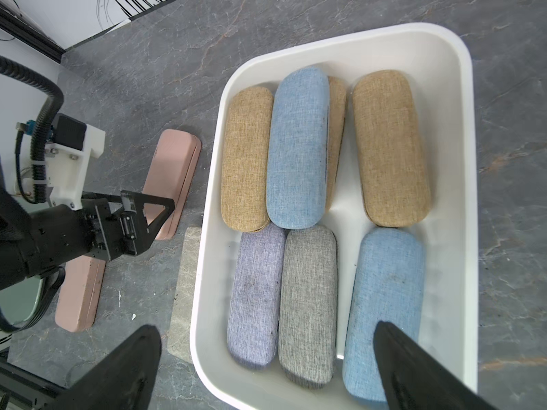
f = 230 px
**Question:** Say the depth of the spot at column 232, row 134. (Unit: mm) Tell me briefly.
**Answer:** Close to 269 millimeters.

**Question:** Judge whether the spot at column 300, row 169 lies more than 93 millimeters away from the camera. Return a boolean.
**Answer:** True

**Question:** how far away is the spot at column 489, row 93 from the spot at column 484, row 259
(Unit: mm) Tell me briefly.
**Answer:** My estimate is 162 millimeters.

